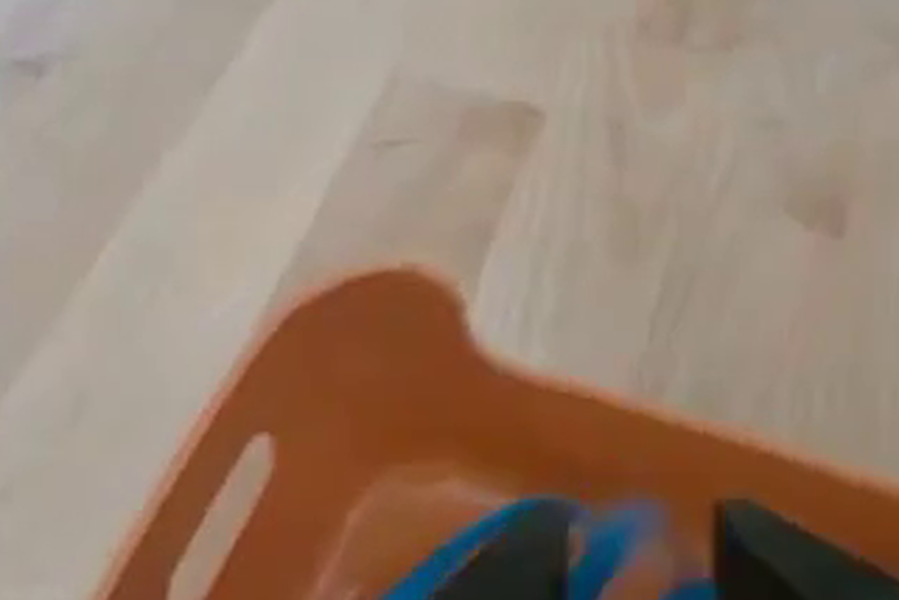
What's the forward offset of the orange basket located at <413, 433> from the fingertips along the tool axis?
Around 7.9 cm to go.
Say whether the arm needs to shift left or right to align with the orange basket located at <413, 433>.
I'd say left.
